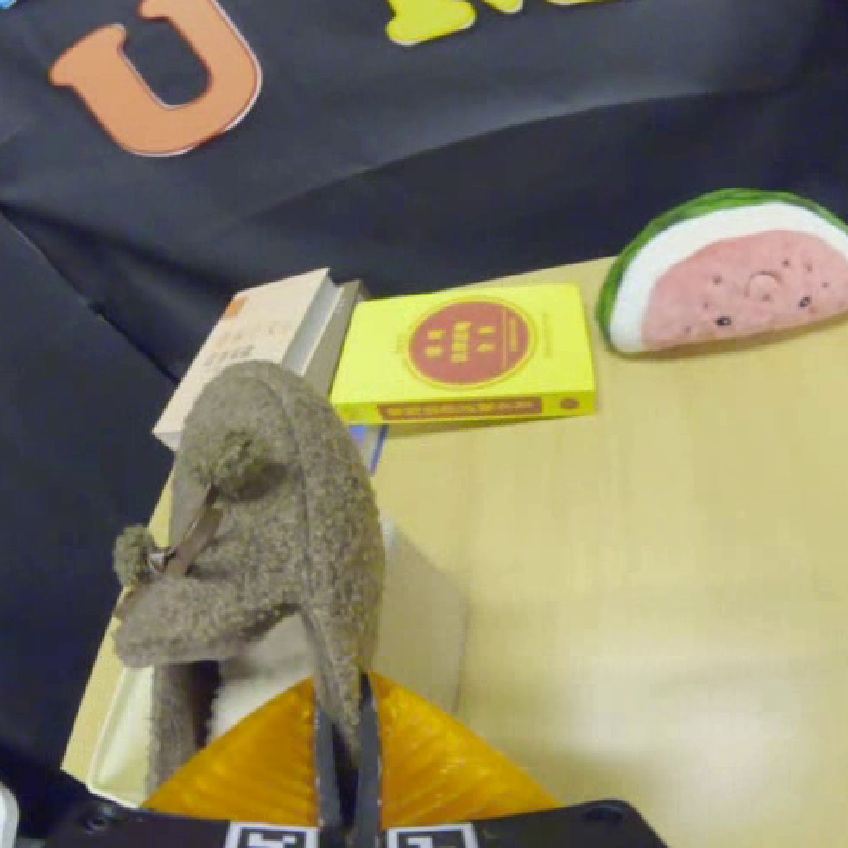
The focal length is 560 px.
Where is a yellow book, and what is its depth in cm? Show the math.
Pixel: (475, 354)
Edges: (339, 361), (590, 348)
Size in pixels = √((590 − 339)² + (361 − 348)²) = 251 px
Physical size ≈ 26.5 cm
Distance from the camera = focal length × physical size / size in pixels = 560 × 26.5 / 251 = 59.1 cm
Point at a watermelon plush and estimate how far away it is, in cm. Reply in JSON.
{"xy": [743, 268], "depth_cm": 39.9}
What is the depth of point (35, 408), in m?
0.939
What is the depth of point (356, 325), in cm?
63.8
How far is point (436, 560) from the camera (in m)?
0.477
